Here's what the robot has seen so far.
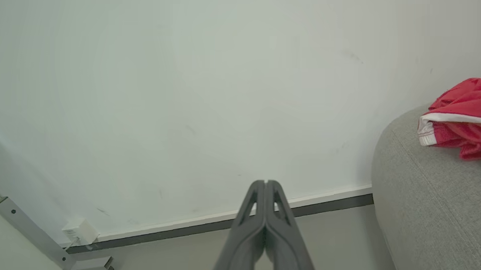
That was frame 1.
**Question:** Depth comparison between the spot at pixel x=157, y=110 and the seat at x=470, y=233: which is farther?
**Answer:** The spot at pixel x=157, y=110.

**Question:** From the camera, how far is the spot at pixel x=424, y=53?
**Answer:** Roughly 489 mm.

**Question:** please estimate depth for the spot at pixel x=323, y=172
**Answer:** Roughly 659 mm.

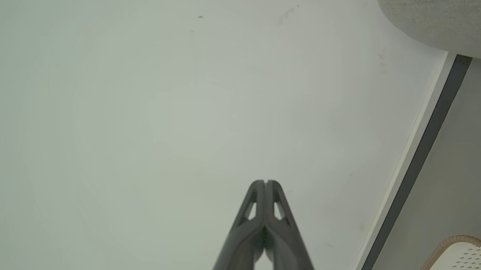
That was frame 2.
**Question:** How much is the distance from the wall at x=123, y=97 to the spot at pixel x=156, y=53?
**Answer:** Roughly 124 mm.

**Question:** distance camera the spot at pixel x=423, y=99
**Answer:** Roughly 555 mm.

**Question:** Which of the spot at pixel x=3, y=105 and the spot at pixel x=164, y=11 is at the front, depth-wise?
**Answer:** The spot at pixel x=164, y=11.

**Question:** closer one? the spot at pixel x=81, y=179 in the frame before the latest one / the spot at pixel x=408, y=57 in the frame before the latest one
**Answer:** The spot at pixel x=408, y=57 in the frame before the latest one.

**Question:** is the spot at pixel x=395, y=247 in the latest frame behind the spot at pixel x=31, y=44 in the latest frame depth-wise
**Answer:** Yes.

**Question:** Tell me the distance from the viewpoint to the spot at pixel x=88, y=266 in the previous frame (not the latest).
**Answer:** Roughly 809 mm.

